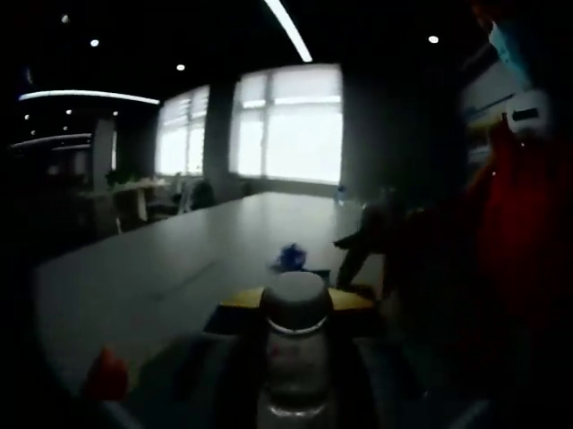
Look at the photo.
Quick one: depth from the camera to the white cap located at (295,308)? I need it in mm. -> About 90 mm.
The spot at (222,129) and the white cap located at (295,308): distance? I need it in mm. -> It's about 3295 mm.
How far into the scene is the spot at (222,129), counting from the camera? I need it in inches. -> Roughly 111.1 in.
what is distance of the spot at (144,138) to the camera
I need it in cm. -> The camera is 342.3 cm from the spot at (144,138).
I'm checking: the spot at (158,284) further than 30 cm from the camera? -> yep
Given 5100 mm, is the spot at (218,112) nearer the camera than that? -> yep
